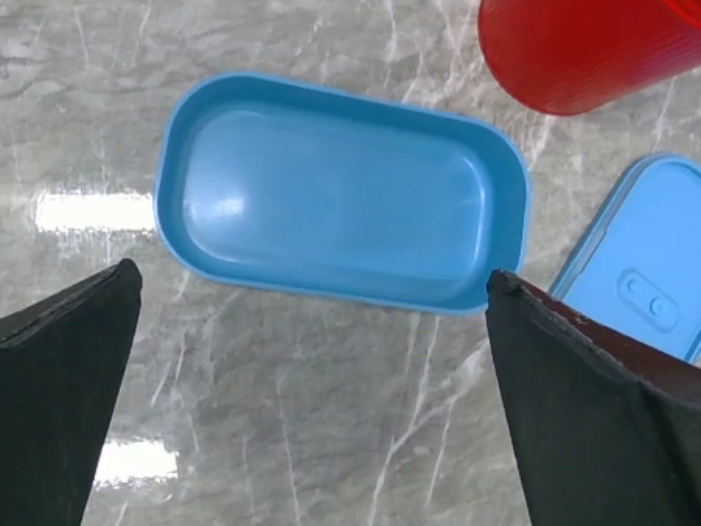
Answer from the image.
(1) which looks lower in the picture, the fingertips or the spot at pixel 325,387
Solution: the spot at pixel 325,387
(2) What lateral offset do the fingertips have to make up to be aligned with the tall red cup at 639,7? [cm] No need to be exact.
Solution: right: 13
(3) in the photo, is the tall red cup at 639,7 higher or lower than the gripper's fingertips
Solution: higher
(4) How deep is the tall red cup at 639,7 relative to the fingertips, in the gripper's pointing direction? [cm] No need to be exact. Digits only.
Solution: 15
